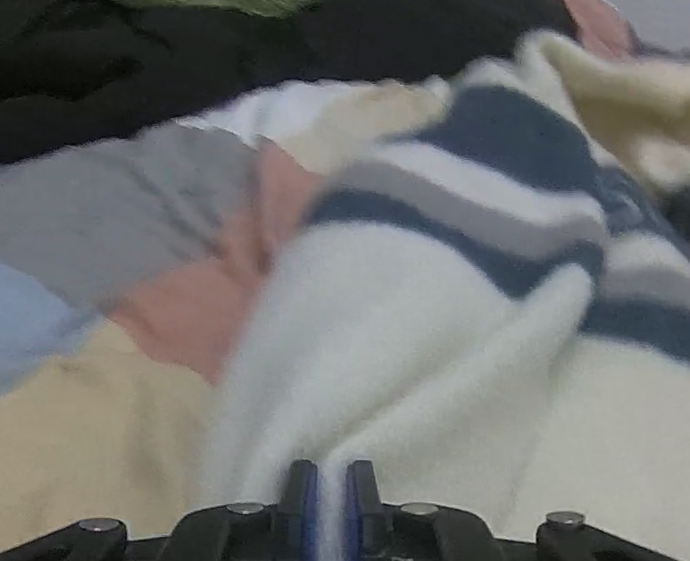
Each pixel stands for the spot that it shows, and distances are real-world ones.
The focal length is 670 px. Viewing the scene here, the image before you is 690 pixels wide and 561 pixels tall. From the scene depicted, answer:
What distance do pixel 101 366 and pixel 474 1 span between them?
504mm

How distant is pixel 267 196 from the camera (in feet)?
1.251

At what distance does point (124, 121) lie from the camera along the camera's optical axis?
0.438m

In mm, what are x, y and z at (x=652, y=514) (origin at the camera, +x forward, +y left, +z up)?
(214, -113, -84)

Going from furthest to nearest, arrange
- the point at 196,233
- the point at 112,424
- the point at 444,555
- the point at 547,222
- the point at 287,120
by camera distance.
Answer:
the point at 287,120 > the point at 196,233 > the point at 547,222 > the point at 112,424 > the point at 444,555

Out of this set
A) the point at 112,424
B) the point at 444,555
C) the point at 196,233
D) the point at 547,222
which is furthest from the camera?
the point at 196,233

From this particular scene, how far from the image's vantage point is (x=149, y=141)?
436 mm

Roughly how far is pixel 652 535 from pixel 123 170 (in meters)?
0.361

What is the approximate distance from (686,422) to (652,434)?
0.075ft

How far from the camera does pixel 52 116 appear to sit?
1.355ft

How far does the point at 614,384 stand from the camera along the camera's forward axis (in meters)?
0.263

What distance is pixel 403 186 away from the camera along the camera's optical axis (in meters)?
0.322

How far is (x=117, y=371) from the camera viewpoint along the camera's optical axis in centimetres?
28.0

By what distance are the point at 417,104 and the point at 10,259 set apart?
0.314 meters

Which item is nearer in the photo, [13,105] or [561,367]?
[561,367]

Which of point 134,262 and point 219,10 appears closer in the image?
point 134,262

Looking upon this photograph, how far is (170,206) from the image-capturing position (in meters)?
0.385

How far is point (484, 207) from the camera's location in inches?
12.65

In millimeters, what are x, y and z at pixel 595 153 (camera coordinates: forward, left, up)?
(429, -171, 89)

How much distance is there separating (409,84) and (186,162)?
0.234 m

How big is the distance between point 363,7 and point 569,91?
0.656ft

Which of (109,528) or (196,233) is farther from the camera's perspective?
(196,233)

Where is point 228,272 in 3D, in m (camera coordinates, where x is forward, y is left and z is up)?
(0.348, 0.061, 0.005)
